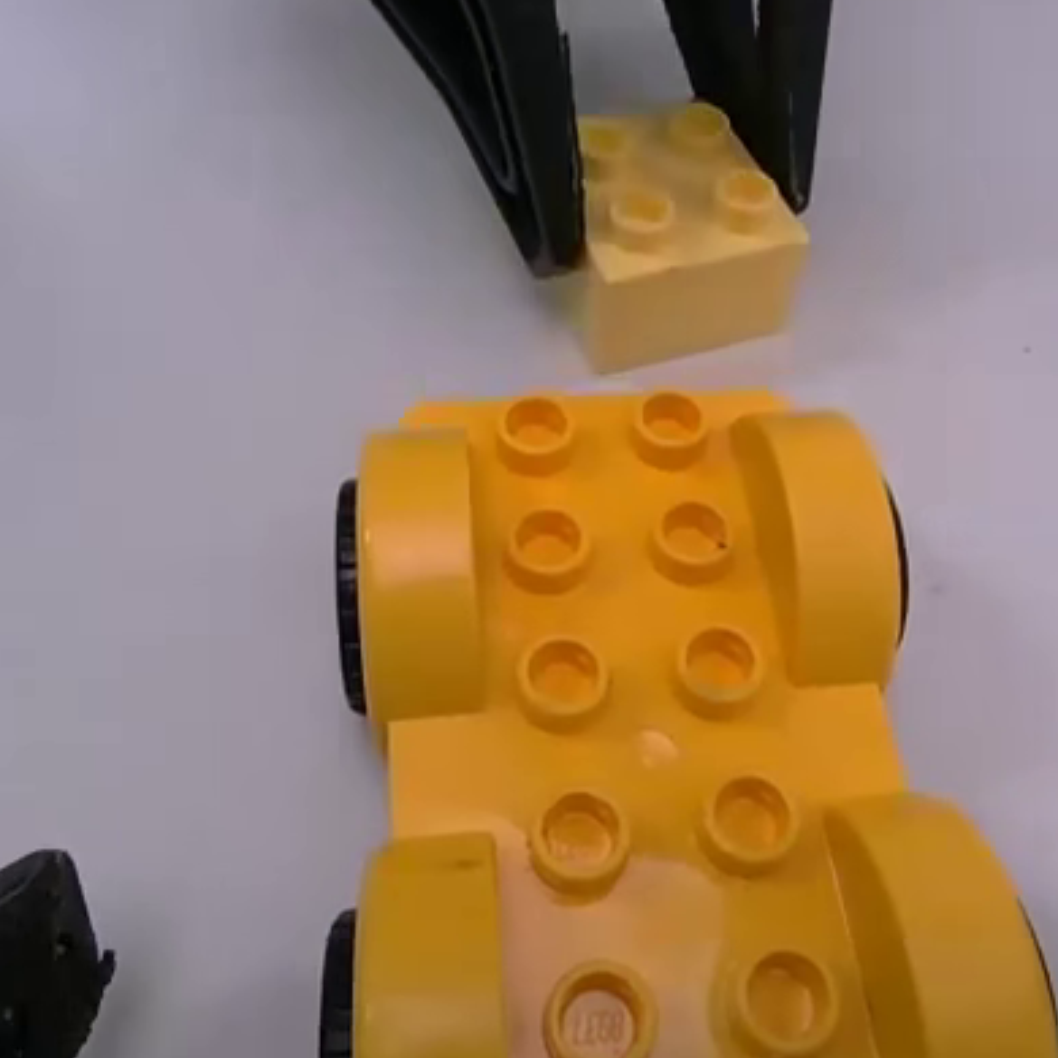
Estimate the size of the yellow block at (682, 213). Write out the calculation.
True size ≈ 3.7 cm
Edges: (670, 112), (699, 349)
Apparent size = √((699 − 670)² + (349 − 112)²) = 239 px
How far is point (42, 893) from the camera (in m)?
0.088
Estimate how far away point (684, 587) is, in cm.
11.7
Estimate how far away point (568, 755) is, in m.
0.105
